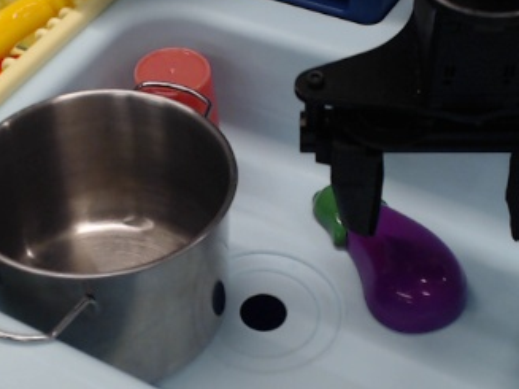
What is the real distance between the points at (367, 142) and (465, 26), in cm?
5.2
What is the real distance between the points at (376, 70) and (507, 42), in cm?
4.4
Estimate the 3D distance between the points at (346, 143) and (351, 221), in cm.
3.9
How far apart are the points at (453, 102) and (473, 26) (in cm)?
3.0
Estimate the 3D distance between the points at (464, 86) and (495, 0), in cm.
3.7
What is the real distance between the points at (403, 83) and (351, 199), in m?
0.044
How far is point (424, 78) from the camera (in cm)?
27.9
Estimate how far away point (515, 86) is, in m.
0.273
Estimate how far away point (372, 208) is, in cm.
31.9
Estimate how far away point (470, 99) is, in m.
0.278
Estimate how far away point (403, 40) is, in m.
0.301
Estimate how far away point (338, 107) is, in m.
0.301
